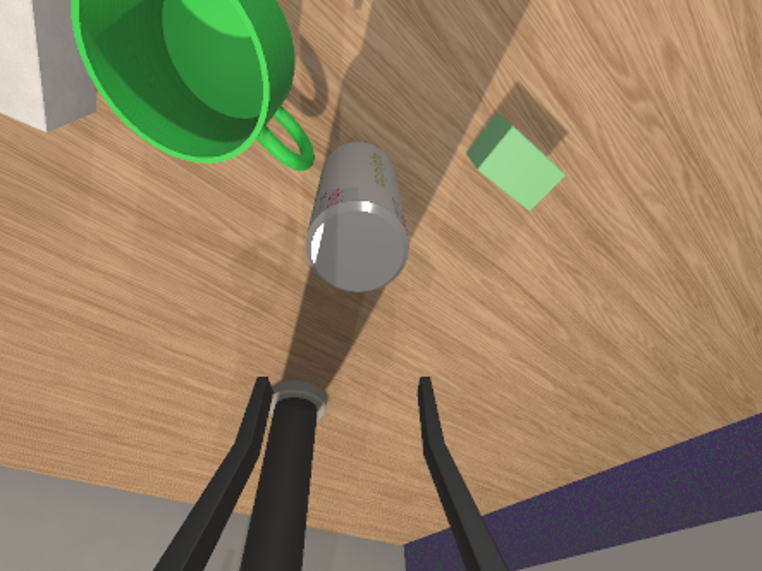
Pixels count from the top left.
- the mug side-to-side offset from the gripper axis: left 11.3 centimeters
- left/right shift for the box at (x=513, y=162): right 11.9 centimeters
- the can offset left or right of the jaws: right 0.4 centimeters
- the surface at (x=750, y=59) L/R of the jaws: right
